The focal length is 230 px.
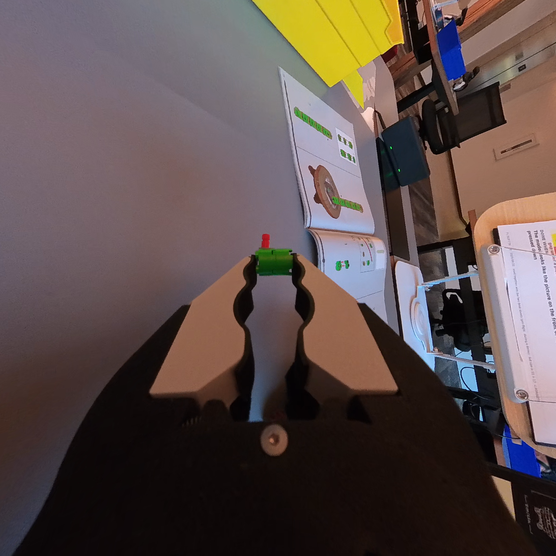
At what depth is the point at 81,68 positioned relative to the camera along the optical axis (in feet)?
0.45

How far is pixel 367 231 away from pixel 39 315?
0.38 metres

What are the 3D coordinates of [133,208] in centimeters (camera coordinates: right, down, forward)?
(-9.0, -4.3, 14.5)

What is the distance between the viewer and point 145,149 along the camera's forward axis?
155mm

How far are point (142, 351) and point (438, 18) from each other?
2.75 m

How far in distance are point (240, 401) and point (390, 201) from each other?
1.560 ft

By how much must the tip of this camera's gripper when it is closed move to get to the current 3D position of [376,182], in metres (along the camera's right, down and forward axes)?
(0.185, -0.167, 0.284)

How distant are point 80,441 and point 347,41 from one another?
1.422ft

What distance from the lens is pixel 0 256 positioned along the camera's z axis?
0.344ft

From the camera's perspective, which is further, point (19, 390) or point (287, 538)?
point (19, 390)

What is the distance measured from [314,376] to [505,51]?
308.19 inches

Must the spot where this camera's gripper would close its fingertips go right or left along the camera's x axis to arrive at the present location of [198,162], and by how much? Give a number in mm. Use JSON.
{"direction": "left", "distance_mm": 61}

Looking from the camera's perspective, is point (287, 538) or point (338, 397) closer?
point (287, 538)

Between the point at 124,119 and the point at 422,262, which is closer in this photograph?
the point at 124,119

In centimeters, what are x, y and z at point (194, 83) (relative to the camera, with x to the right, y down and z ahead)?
(-6.8, -15.9, 19.0)

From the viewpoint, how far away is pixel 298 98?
0.962 feet

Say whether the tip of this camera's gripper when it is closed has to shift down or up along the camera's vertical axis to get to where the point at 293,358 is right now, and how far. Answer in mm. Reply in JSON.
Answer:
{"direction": "down", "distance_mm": 90}

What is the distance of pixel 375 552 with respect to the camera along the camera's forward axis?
3.7 centimetres

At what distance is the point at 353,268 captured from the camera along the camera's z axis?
1.001ft

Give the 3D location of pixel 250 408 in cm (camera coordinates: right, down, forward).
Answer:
(-2.2, 10.1, 18.1)

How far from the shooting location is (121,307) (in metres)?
0.13

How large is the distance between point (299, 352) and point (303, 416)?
6.39 inches

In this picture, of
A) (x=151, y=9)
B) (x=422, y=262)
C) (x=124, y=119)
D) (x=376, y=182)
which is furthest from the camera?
(x=422, y=262)

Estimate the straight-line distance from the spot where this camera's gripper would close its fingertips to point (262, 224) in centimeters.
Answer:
7.8

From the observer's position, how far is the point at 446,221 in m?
4.65

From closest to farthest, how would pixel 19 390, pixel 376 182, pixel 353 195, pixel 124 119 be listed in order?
pixel 19 390 → pixel 124 119 → pixel 353 195 → pixel 376 182

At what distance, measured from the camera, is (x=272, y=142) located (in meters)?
0.25
